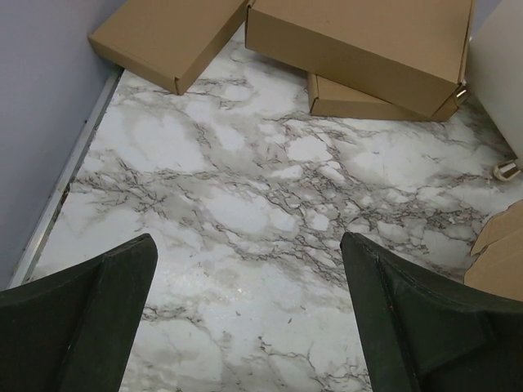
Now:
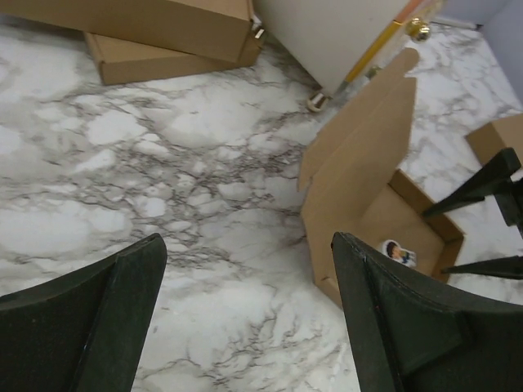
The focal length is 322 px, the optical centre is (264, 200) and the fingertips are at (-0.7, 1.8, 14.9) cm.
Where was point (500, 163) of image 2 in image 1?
out of view
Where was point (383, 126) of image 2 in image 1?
out of view
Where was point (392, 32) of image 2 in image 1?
out of view
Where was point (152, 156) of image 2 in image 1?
[330, 180]
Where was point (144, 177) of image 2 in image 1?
[319, 195]
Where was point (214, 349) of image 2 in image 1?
[331, 362]
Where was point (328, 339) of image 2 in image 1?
out of view
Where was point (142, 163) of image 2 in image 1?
[321, 184]
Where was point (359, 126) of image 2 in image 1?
out of view
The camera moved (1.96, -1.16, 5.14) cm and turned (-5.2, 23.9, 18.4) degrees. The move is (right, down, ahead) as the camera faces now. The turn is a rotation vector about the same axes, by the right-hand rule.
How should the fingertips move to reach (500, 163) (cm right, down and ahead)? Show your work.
Match in image 1: out of view, so can't triangulate
Estimated depth ≈ 28.8 cm
Right of the camera ≈ 21.5 cm
Down from the camera ≈ -3.3 cm
From the fingertips = (right, down, depth) - fingertips = (21.5, -3.3, 28.8) - (-0.7, 1.8, 14.9) = (22.2, -5.1, 13.9) cm
If I closed now, would that point be between the fingertips? no
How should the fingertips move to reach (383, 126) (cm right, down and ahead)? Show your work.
Match in image 1: out of view, so can't triangulate
Estimated depth ≈ 33.6 cm
Right of the camera = (x - centre x) × depth / focal length = (383 - 264) × 33.6 / 322 = 12.4 cm
Down from the camera = (y - centre y) × depth / focal length = (126 - 200) × 33.6 / 322 = -7.7 cm
From the fingertips = (right, down, depth) - fingertips = (12.4, -7.7, 33.6) - (-0.7, 1.8, 14.9) = (13.1, -9.5, 18.7) cm
If I closed now, would that point be between the fingertips? no
